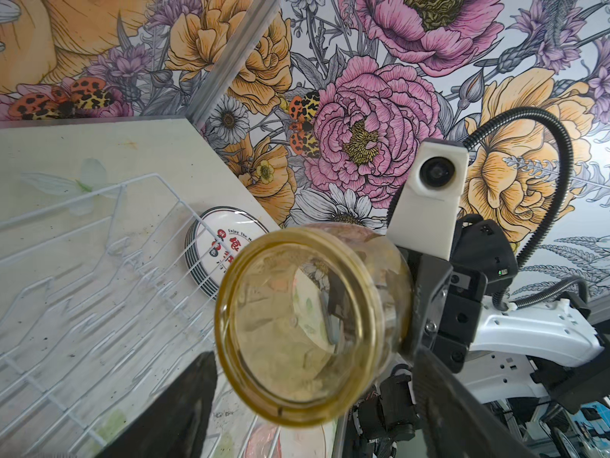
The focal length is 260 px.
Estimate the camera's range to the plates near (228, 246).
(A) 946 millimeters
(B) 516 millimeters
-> B
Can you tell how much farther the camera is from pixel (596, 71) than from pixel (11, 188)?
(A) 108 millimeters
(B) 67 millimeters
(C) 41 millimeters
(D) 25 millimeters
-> A
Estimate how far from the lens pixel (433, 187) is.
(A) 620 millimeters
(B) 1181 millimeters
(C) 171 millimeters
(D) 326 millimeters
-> C
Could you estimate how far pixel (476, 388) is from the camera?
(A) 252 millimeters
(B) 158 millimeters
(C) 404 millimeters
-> C
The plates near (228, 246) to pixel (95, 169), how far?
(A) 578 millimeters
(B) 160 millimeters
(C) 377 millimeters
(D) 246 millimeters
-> D
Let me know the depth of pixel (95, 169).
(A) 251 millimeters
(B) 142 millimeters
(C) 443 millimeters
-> C
